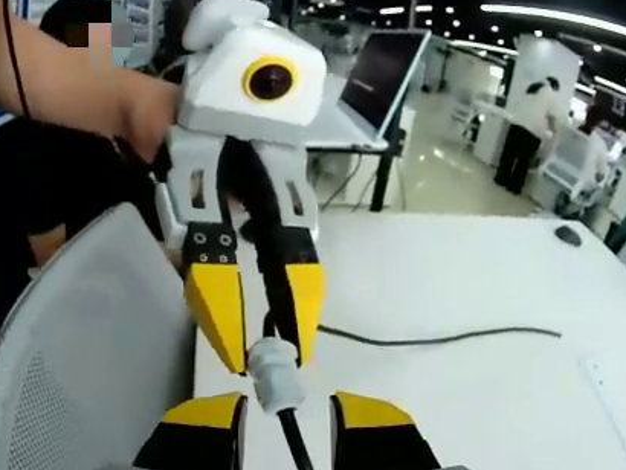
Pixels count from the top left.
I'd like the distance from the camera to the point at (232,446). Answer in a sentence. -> The distance between the lens and the point at (232,446) is 6.9 cm.
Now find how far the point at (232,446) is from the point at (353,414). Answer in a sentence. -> The real-world distance between the point at (353,414) and the point at (232,446) is approximately 3.6 cm.
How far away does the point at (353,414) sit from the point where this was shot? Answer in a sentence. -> From the lens, the point at (353,414) is about 8.4 cm away.
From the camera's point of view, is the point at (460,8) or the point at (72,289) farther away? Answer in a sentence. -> Between the point at (72,289) and the point at (460,8), the object deeper in the scene is the point at (460,8).
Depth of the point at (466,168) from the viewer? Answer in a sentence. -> The point at (466,168) has a depth from the camera of 356.2 cm.
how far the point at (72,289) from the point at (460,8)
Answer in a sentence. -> From the point at (72,289) to the point at (460,8) it is 600.3 cm.
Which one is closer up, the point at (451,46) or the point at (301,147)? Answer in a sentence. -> Of the point at (451,46) and the point at (301,147), the lower depth value goes to the point at (301,147).
